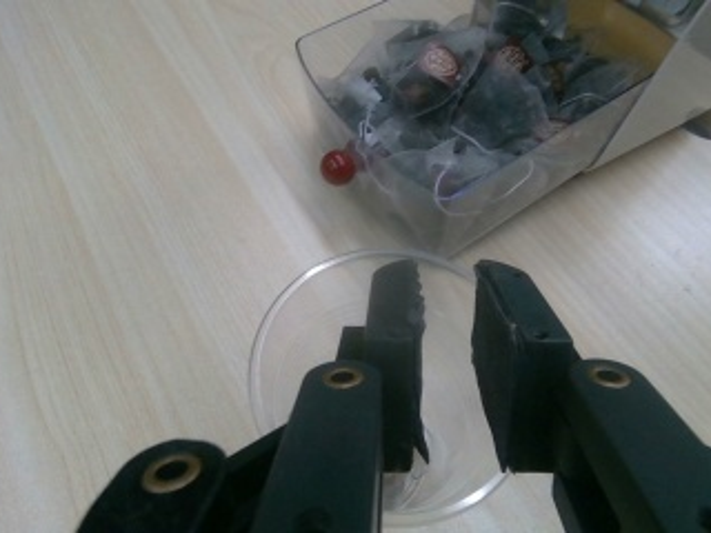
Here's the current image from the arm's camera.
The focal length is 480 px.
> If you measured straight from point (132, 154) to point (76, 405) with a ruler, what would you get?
Looks like 137mm.
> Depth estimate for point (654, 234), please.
Roughly 272mm.
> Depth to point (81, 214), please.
It's about 250mm away.
